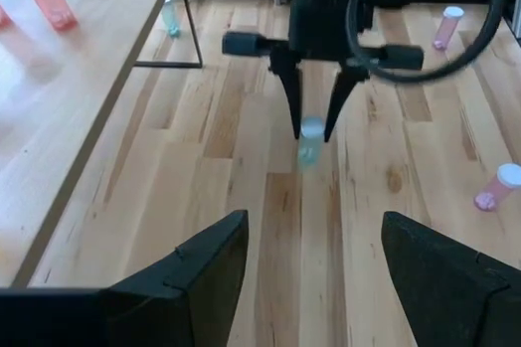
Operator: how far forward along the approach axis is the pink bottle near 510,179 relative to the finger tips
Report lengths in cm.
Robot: 19.7 cm.
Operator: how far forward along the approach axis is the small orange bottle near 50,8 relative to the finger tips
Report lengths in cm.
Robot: 23.2 cm.
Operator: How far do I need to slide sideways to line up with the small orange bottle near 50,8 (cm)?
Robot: Left by 23.6 cm.
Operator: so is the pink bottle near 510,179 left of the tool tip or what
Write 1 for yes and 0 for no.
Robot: 0
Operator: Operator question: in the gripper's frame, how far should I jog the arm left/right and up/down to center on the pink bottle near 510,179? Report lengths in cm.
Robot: Right by 20.3 cm / down by 6.0 cm.
